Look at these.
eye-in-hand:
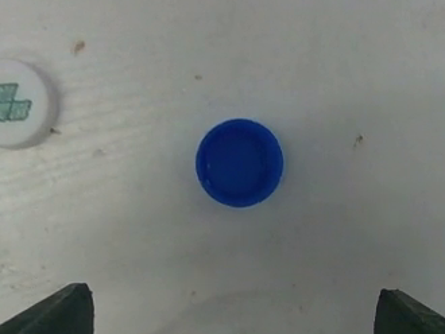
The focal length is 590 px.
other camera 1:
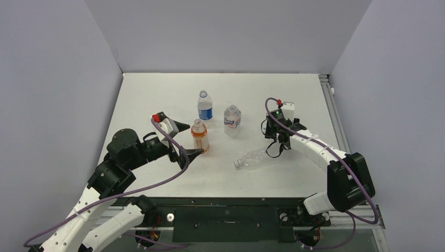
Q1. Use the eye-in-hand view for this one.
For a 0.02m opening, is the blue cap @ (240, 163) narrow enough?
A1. No

